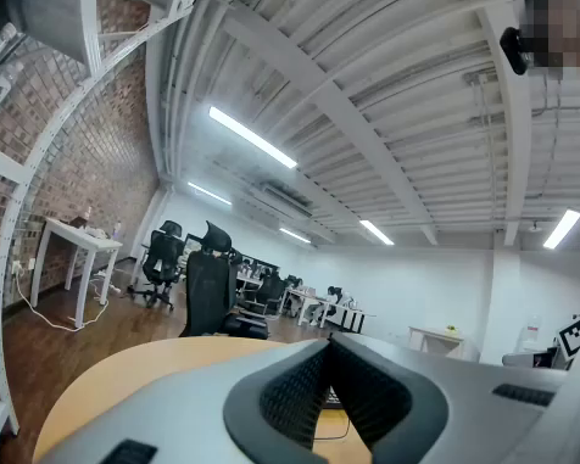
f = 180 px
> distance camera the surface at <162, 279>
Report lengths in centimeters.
~235.9 cm
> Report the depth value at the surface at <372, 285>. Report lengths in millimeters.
~4229 mm
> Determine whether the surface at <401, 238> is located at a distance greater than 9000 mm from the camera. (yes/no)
no
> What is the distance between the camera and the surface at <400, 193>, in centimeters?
~231.9 cm
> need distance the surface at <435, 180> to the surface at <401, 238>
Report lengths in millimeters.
~2281 mm
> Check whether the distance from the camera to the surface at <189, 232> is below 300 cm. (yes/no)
no
